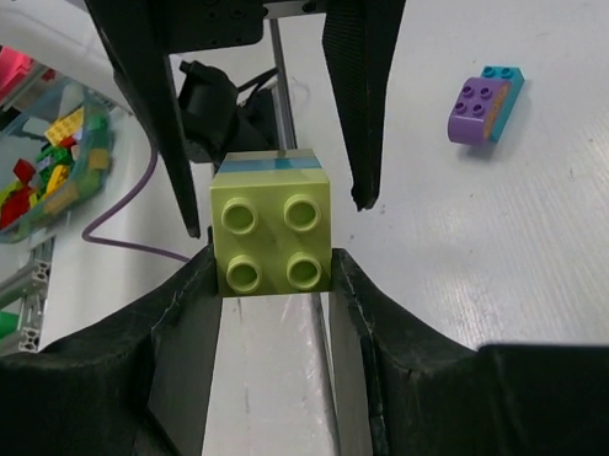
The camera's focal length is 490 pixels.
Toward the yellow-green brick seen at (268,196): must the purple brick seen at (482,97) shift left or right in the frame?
left

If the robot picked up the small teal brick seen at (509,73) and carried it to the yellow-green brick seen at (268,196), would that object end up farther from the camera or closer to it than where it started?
closer

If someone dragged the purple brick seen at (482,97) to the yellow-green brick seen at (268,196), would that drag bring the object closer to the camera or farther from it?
closer

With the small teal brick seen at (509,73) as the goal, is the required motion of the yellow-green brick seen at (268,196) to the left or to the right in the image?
right

